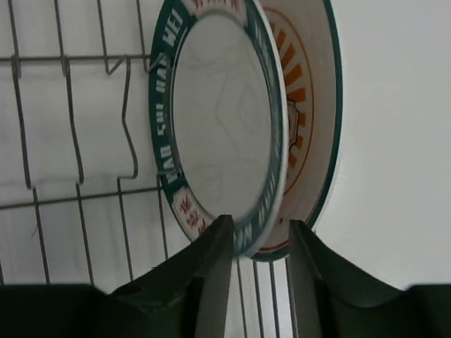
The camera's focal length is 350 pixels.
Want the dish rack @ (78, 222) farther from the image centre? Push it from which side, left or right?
right
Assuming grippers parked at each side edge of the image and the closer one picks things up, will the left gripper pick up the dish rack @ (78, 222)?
yes
